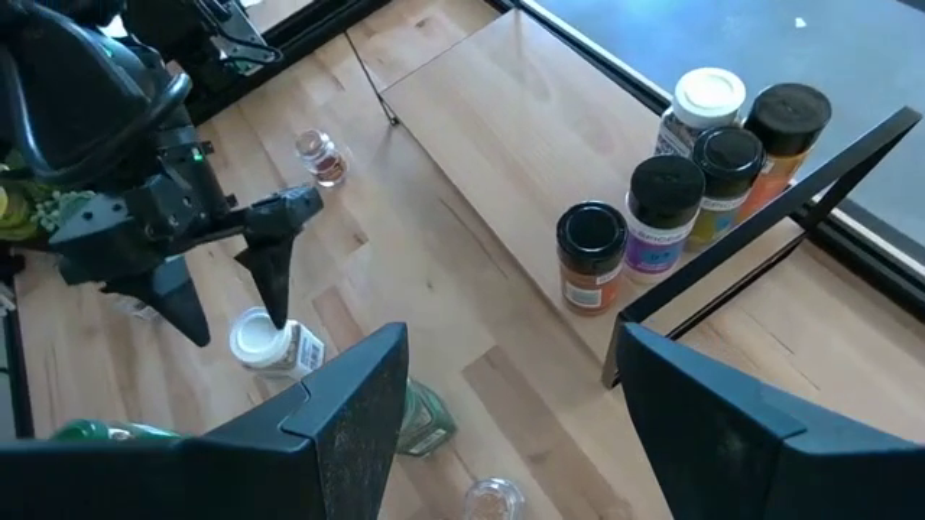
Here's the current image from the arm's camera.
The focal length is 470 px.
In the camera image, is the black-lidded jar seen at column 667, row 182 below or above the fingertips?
above
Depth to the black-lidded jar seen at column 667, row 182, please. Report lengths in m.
0.293 m
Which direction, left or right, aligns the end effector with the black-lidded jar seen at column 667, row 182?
right
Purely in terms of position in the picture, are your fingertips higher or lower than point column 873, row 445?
higher
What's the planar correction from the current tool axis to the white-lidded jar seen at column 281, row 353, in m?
0.165 m to the left, 0.145 m down
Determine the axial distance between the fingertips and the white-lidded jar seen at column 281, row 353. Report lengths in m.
0.230 m
